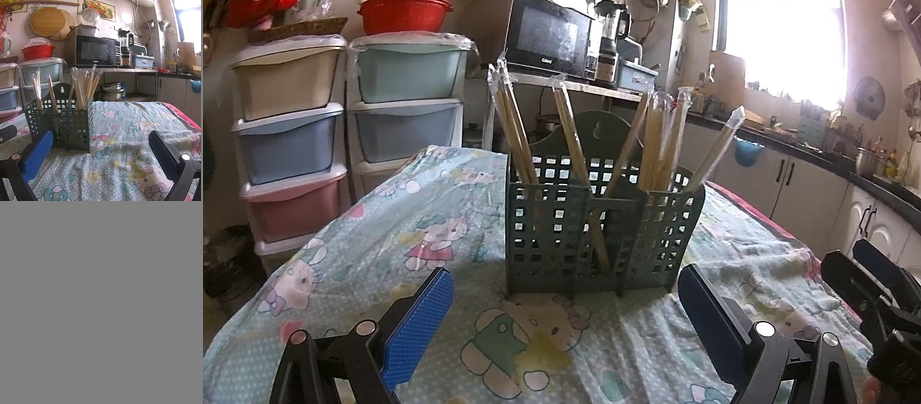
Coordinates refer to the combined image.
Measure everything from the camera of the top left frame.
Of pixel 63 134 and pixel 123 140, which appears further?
pixel 123 140

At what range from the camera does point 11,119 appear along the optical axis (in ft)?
1.366

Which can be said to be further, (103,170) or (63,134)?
(63,134)

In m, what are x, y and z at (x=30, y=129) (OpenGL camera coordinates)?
(-0.188, -0.078, -0.275)

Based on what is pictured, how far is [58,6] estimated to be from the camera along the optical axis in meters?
0.955

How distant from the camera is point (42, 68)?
29.55 inches

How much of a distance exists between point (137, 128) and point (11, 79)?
0.860 metres

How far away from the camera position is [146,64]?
137.5 centimetres

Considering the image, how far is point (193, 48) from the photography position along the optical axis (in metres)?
1.305

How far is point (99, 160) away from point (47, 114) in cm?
15.7

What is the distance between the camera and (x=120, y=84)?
1.136m

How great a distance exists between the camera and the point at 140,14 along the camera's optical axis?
4.901ft

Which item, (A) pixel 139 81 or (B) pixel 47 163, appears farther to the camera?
(A) pixel 139 81

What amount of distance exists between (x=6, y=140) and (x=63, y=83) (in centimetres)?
22.0

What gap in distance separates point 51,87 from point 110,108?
0.342 m

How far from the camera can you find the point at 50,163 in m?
0.214

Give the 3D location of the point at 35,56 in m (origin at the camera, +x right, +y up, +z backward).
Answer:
(-0.477, 0.326, -0.740)
